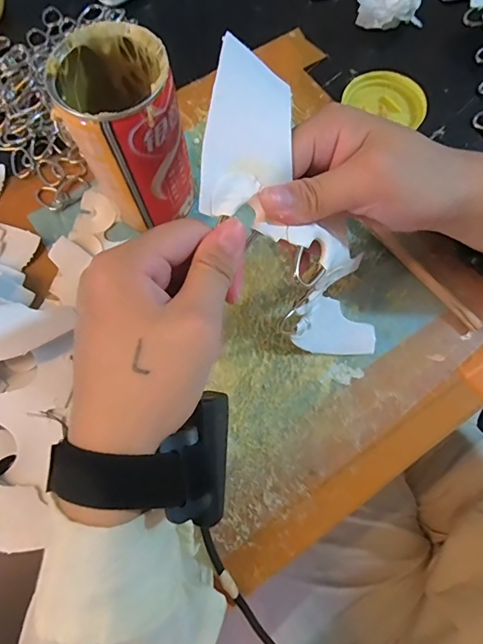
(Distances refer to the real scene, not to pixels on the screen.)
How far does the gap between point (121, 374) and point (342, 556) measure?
304 millimetres

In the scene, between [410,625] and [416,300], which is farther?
[410,625]

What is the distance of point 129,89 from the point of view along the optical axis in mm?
270

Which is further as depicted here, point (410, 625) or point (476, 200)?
point (410, 625)

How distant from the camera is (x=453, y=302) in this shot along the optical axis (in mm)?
290

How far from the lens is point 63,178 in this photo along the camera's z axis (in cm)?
34.2

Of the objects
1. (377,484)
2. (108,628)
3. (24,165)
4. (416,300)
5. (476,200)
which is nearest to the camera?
(108,628)

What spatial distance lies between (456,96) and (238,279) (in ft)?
0.951

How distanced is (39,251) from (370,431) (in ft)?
0.903

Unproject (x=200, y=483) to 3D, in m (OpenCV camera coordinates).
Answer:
(-0.018, 0.072, 0.188)

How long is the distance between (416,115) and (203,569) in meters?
0.369

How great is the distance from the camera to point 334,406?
28.2 cm

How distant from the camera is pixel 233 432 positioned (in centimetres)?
27.7

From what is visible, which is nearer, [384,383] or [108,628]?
[108,628]

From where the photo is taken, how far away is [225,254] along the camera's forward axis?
0.622 feet

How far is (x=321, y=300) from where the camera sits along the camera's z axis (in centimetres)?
27.5

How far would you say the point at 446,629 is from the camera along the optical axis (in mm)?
319

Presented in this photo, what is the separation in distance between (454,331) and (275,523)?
6.93 inches

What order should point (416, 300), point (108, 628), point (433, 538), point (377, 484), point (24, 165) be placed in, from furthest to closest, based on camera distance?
point (433, 538)
point (24, 165)
point (416, 300)
point (377, 484)
point (108, 628)

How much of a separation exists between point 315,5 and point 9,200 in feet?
1.070

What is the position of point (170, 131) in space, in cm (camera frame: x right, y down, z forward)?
(-4.1, -11.0, 24.2)

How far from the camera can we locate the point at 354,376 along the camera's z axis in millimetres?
287

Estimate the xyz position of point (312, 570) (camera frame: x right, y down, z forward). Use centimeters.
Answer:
(6.3, 22.1, 37.3)
